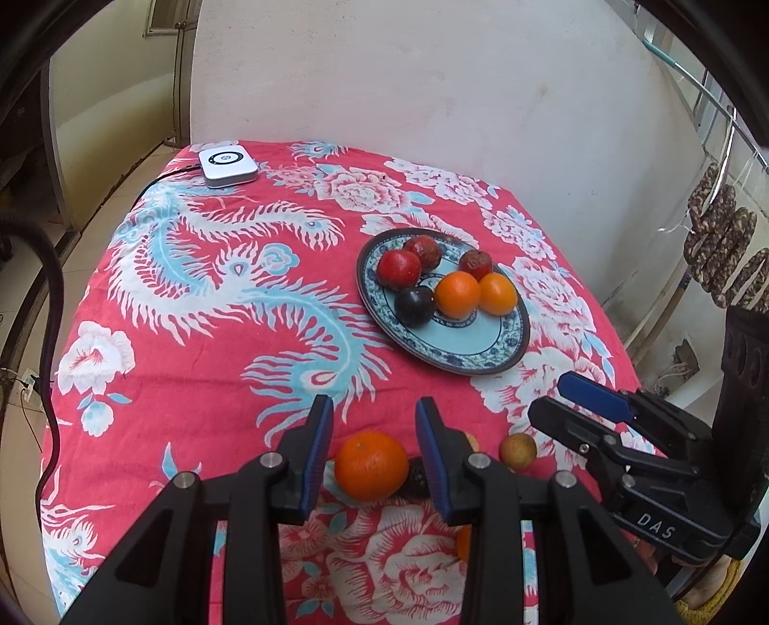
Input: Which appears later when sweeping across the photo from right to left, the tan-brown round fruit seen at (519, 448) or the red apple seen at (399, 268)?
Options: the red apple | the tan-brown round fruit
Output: the red apple
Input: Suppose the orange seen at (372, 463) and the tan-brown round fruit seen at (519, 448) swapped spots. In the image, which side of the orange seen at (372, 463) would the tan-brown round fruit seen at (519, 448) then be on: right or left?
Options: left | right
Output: left
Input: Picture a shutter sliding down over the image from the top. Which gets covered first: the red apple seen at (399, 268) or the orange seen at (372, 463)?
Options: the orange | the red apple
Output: the red apple
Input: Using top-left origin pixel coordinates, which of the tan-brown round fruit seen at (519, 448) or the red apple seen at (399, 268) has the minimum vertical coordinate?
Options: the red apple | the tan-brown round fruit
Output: the red apple
